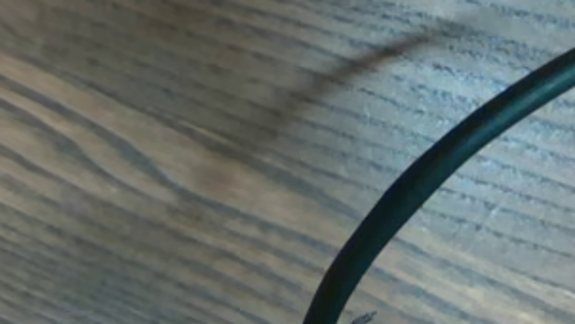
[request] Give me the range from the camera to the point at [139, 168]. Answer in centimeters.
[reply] 14.8 cm
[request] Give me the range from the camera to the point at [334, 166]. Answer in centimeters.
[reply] 14.7 cm
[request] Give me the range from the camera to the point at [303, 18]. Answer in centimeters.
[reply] 14.5 cm
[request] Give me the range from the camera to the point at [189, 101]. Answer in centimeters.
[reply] 14.6 cm
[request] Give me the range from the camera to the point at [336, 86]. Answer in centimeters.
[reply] 14.6 cm
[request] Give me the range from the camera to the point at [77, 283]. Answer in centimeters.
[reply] 15.0 cm
